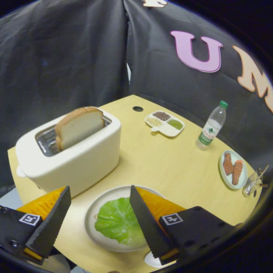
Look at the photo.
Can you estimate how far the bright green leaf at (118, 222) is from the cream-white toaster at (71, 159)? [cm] Best guess: 17.7 cm.
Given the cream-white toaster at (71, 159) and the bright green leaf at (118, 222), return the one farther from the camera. That's the bright green leaf.
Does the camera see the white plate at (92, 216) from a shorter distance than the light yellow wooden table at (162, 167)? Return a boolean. True
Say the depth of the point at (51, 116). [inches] Close to 23.2 in.
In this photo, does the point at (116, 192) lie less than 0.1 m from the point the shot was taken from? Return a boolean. False
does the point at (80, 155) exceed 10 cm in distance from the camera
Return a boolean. True
